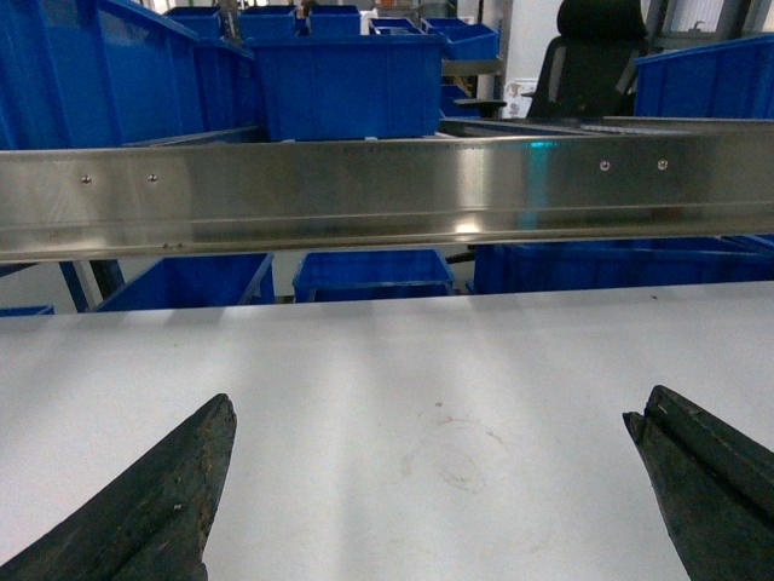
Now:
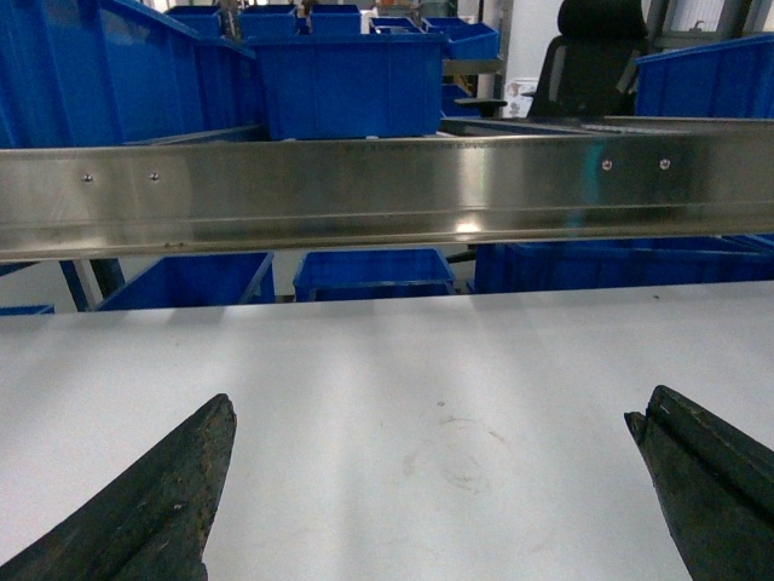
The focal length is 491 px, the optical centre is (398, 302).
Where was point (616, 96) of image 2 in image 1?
[615, 96]
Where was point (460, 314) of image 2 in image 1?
[458, 314]
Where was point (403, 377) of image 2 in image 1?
[401, 377]
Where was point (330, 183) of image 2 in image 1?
[329, 184]
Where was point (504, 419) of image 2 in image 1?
[503, 419]
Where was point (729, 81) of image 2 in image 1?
[728, 82]
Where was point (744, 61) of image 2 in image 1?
[743, 61]
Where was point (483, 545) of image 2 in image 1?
[480, 545]
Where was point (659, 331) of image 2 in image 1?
[658, 331]
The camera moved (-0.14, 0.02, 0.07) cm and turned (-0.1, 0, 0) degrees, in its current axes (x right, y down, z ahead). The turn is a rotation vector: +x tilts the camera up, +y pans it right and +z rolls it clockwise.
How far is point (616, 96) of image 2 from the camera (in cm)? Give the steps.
Match in image 1: (615, 96)
Lens distortion: small
Without the rotation = (615, 96) rotated by (0.1, 0, 0) degrees = (615, 95)
Shift in x = 615 - 616 = -1 px, too small to triangulate
Depth: about 158.5 cm
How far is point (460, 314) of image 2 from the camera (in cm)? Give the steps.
Match in image 1: (458, 314)
Lens distortion: small
Without the rotation = (458, 314) rotated by (0.1, 0, 0) degrees = (458, 313)
Shift in x = 458 - 460 = -2 px, too small to triangulate
Depth: about 52.4 cm
